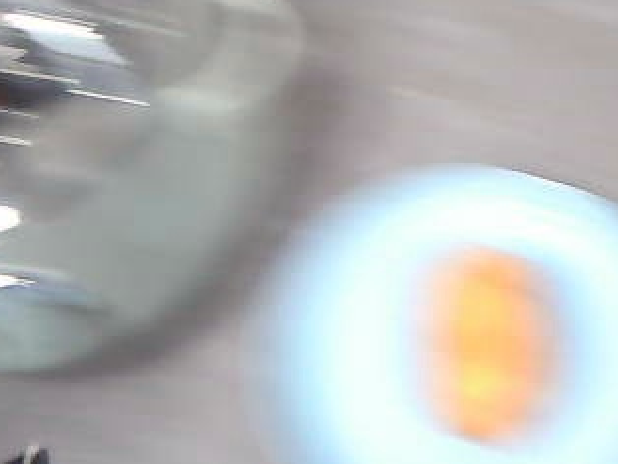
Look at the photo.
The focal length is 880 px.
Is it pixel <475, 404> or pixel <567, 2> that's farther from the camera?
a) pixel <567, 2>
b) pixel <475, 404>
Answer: a
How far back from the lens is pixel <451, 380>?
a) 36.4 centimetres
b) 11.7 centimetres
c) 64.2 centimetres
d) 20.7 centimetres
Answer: a
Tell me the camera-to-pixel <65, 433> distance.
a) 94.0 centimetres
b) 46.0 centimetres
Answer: b
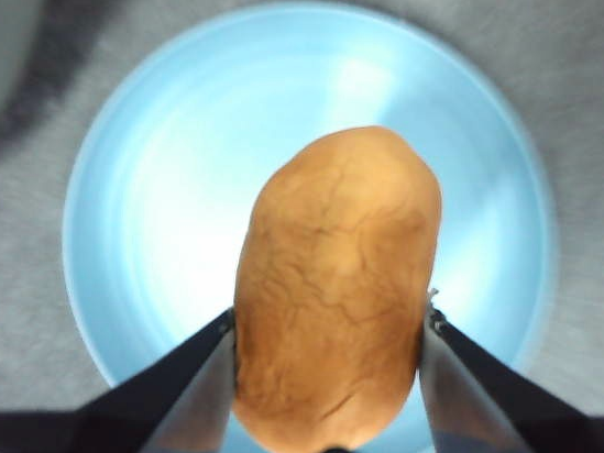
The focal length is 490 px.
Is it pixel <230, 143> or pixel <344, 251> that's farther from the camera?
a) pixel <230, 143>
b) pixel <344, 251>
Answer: a
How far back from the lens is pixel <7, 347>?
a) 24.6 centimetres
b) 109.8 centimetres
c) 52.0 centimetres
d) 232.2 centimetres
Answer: a
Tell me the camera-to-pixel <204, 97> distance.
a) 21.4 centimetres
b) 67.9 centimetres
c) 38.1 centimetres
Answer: a
